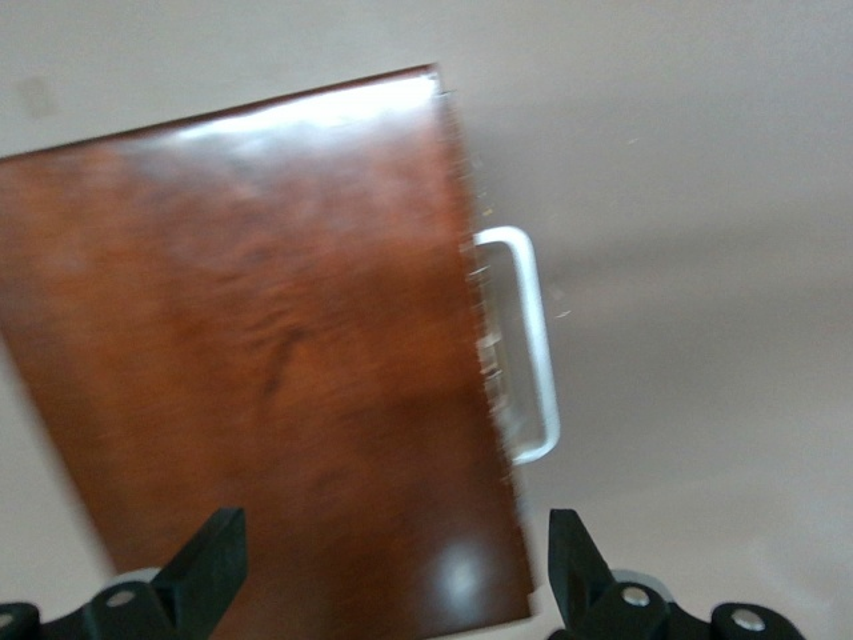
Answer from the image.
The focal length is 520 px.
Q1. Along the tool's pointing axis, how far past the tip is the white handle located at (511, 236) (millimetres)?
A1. 325 mm.

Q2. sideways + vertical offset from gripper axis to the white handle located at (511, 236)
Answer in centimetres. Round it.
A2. Right 8 cm, then up 12 cm.

